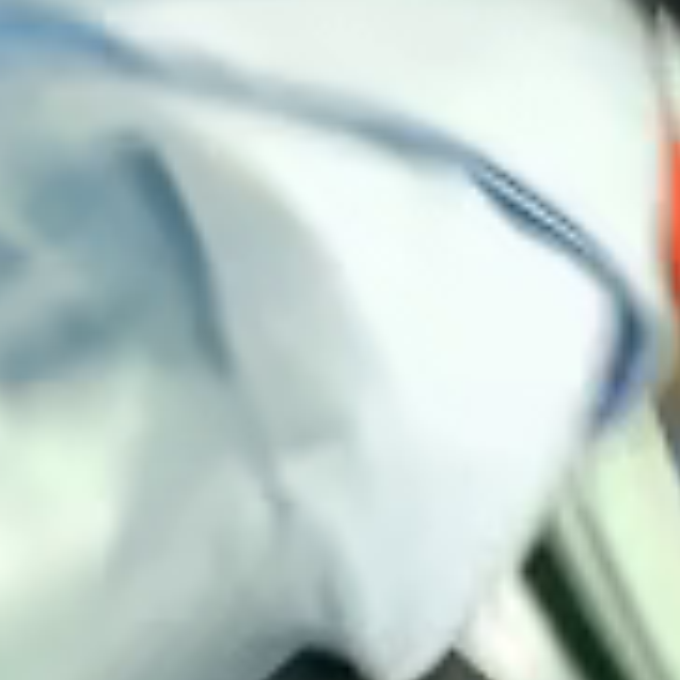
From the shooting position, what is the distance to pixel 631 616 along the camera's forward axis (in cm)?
105.7

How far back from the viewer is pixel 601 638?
1043 mm

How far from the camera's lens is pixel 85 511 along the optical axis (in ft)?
2.639

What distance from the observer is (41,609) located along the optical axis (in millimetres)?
750

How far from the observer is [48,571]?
765 mm

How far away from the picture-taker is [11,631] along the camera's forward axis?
730 millimetres
